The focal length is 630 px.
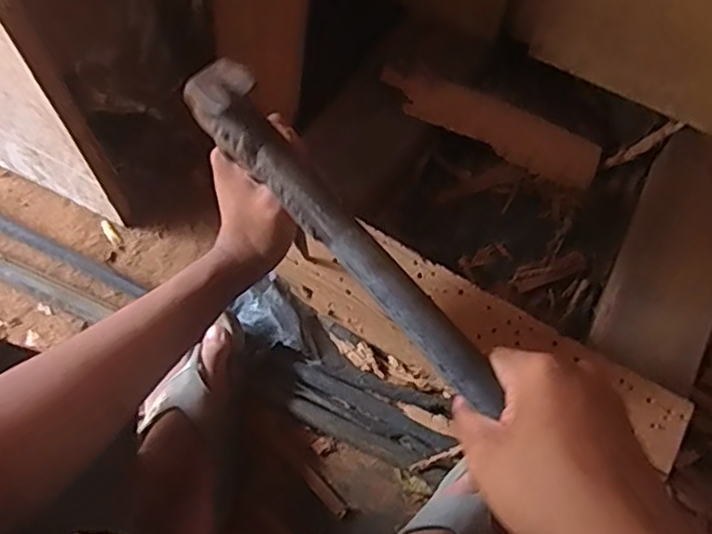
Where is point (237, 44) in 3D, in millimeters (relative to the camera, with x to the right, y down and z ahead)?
(-132, -250, 712)

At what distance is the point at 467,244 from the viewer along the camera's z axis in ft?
2.574

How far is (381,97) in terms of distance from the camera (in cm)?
76.1

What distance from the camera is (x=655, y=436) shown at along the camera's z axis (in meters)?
0.548

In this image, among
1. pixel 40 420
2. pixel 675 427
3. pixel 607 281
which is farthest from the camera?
pixel 607 281

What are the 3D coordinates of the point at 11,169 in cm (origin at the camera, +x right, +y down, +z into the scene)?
(-47.1, -13.5, 90.3)

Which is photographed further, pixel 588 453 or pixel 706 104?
pixel 706 104

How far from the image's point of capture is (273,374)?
74.3cm

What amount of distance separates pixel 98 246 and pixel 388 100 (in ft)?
1.418

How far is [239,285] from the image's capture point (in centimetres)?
49.4

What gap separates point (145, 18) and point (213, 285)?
0.548 meters

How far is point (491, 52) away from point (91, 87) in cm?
51.4

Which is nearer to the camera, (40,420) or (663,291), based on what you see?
(40,420)

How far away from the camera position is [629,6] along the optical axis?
63.4 cm

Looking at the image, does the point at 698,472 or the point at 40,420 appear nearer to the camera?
the point at 40,420

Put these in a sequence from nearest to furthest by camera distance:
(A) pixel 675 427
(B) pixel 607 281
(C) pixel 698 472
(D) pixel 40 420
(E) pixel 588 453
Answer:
(E) pixel 588 453
(D) pixel 40 420
(A) pixel 675 427
(C) pixel 698 472
(B) pixel 607 281

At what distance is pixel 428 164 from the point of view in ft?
2.627

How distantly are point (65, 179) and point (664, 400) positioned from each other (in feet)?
2.465

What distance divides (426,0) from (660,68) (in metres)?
0.290

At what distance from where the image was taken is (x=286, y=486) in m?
0.736

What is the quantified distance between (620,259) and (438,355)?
0.503 metres

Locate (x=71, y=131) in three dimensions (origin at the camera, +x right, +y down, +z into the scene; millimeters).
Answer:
(-302, -145, 695)

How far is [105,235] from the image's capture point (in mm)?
870
